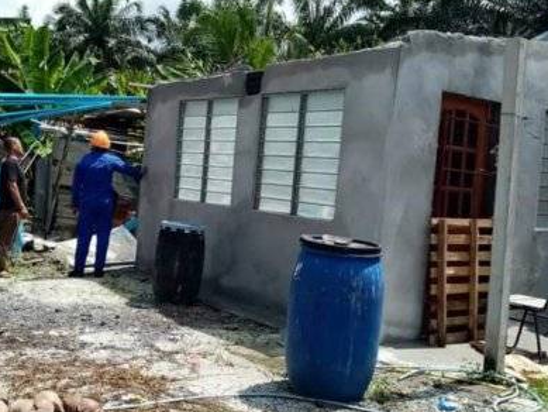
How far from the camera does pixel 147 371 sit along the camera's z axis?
19.9 ft

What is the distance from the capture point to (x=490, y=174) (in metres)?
8.82

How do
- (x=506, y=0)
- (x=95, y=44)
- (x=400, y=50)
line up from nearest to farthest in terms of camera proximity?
1. (x=400, y=50)
2. (x=506, y=0)
3. (x=95, y=44)

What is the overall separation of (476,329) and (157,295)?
11.9ft

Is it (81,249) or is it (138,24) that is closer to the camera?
(81,249)

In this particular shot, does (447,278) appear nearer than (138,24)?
Yes

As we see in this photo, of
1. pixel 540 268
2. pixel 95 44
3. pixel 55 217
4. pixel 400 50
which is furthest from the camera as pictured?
pixel 95 44

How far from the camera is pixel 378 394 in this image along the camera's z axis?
5.91 m

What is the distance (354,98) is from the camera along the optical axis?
26.2 ft

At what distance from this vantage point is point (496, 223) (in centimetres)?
645

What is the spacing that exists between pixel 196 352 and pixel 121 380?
1283 millimetres

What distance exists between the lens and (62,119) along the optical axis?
15163 millimetres

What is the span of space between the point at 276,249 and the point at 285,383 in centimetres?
293

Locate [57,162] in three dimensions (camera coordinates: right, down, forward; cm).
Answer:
(-403, -80, 1462)

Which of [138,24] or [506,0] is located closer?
[506,0]

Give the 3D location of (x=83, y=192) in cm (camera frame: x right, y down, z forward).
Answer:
(-259, -18, 1073)

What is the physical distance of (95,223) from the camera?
1072 cm

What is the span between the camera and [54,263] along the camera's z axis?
38.8ft

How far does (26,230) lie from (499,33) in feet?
66.1

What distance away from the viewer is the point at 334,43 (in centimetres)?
3184

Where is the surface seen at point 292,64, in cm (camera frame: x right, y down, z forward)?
(20, -158, 889)

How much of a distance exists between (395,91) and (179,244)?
3181mm

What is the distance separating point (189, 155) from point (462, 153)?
3862 millimetres
